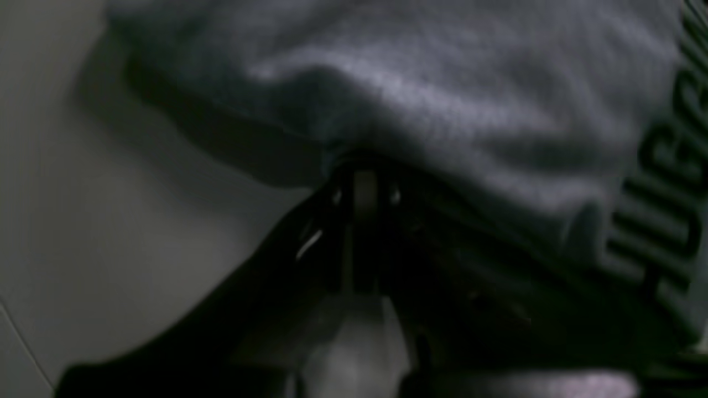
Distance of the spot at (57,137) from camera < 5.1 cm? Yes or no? no
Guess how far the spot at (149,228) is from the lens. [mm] Roughly 95 mm from the viewpoint.
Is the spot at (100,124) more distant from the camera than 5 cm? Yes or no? yes
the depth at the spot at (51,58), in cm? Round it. Somewhere near 9 cm.
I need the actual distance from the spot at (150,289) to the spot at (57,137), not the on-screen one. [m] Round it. I get 0.05 m.
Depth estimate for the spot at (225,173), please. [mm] It's 100 mm away.
